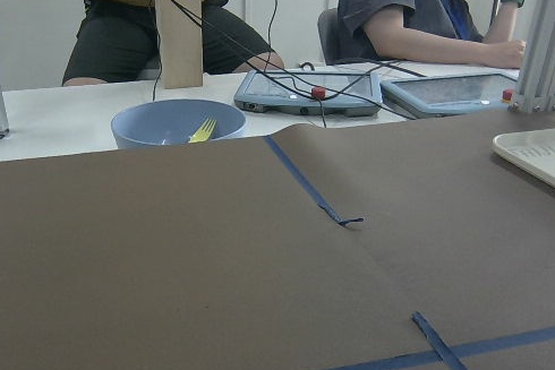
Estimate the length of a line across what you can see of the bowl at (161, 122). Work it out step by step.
Actual size ≈ 19.6 cm
Edges: (111, 127), (244, 116)
Size in pixels = √((244 - 111)² + (127 - 116)²) = 133 px
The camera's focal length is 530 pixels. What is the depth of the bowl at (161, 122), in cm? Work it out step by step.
Depth = focal length · actual size / size in pixels = 530 · 19.6 / 133 = 78.1 cm
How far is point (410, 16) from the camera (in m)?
1.487
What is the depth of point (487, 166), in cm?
59.0
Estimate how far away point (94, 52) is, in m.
1.421
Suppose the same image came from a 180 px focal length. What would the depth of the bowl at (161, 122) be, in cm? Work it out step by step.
Depth = focal length · actual size / size in pixels = 180 · 19.6 / 133 = 26.5 cm
